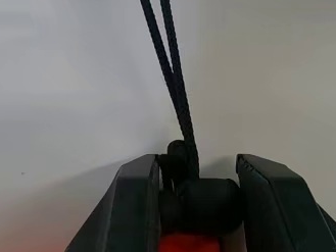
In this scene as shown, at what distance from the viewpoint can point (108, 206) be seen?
7.2cm

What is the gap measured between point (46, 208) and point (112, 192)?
0.03 meters

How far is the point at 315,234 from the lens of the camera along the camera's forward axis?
0.07 metres

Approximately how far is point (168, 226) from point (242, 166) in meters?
0.02

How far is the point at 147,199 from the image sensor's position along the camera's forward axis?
7.3cm

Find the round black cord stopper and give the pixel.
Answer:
(201, 205)

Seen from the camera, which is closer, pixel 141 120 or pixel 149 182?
pixel 149 182

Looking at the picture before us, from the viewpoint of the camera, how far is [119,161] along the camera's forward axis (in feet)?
0.35

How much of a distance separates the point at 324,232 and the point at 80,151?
6.7 centimetres

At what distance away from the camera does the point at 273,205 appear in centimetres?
7.2

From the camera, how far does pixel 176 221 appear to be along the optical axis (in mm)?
91

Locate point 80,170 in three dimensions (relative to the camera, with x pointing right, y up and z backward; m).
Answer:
(-0.023, -0.012, -0.107)

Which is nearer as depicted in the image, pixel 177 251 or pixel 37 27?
pixel 177 251

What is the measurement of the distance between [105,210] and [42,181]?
40mm

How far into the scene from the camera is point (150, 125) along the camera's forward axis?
112 millimetres

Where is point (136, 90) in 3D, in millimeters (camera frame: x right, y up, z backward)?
(-9, 10, -118)

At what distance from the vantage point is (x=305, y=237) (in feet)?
0.21
